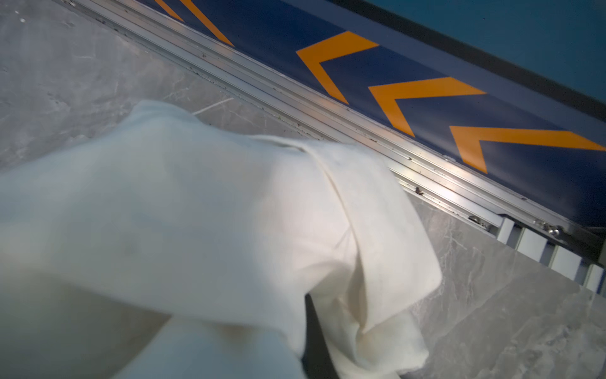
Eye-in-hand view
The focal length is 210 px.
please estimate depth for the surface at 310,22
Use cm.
About 17.9 cm.
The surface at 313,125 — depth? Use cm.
About 23.7 cm.
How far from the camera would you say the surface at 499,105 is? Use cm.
About 15.4 cm.
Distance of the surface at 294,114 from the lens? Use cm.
About 23.2 cm.
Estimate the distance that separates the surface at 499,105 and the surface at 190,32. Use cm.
About 35.0 cm.
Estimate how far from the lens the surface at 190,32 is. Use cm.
About 28.8 cm.
